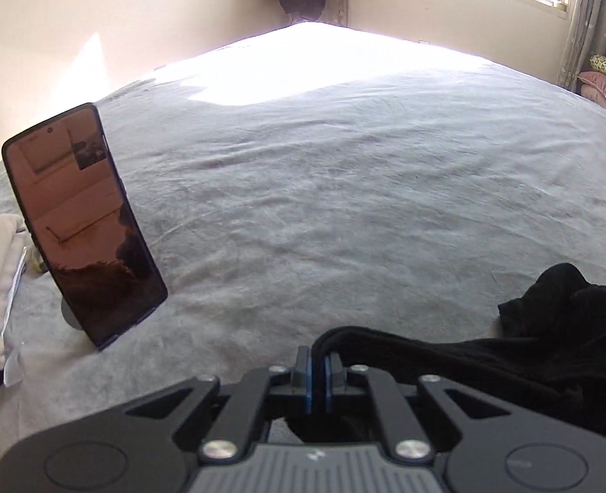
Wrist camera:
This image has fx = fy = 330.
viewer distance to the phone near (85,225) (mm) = 191
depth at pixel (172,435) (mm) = 58
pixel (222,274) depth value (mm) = 249
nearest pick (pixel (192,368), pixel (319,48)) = pixel (192,368)
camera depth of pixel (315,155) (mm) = 380
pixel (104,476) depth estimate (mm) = 43
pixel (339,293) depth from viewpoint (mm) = 232
